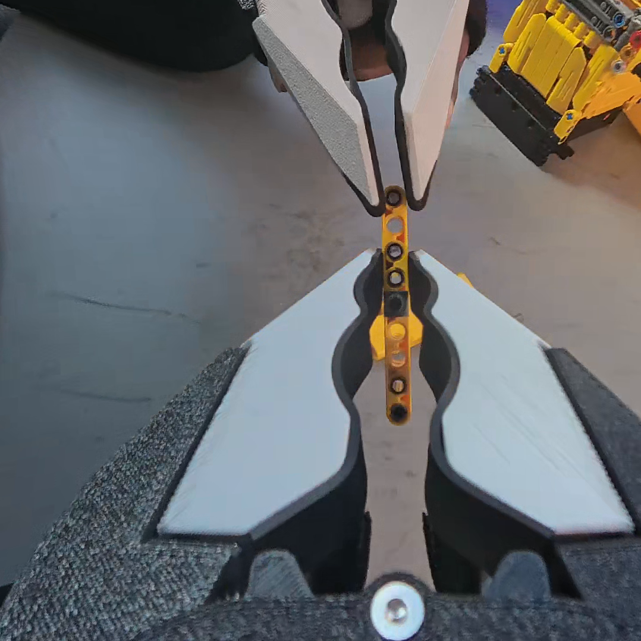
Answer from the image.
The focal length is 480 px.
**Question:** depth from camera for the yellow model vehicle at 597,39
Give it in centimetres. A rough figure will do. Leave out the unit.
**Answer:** 23

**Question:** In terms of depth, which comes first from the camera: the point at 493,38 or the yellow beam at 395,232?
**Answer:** yellow beam at 395,232

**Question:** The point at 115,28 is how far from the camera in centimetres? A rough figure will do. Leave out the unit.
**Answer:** 27

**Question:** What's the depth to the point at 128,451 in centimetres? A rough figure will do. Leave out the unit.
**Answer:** 8

